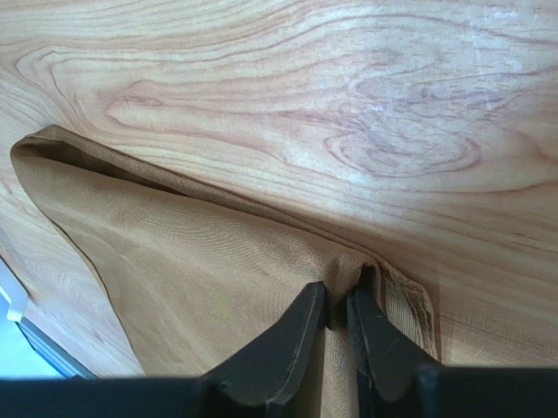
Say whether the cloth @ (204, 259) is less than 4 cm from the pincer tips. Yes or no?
no

